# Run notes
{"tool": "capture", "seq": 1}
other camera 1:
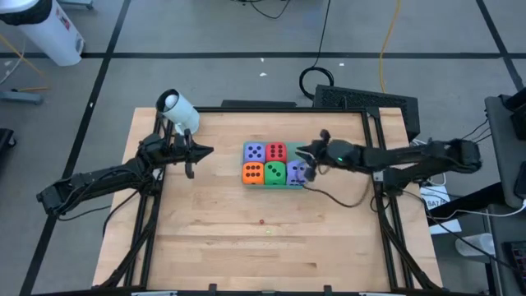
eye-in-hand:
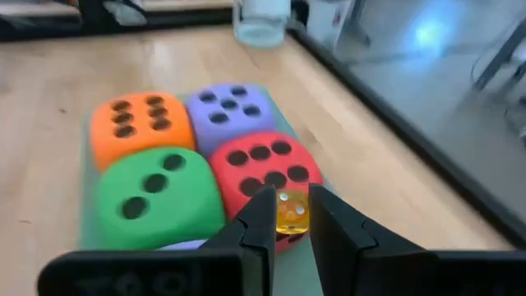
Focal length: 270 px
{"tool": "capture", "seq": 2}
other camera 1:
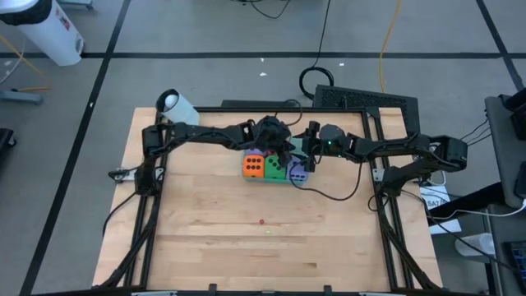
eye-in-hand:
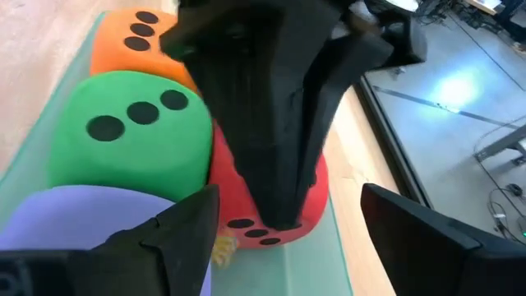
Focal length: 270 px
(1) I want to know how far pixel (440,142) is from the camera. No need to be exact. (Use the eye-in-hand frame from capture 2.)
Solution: 79 inches
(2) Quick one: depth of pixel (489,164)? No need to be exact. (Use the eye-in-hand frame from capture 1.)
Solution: 61 inches
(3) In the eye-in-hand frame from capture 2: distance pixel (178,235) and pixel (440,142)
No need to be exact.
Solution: 93 inches
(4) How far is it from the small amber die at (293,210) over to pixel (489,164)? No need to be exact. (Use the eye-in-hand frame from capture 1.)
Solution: 77 inches
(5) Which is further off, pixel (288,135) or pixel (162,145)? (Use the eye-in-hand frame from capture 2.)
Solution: Pixel (162,145)
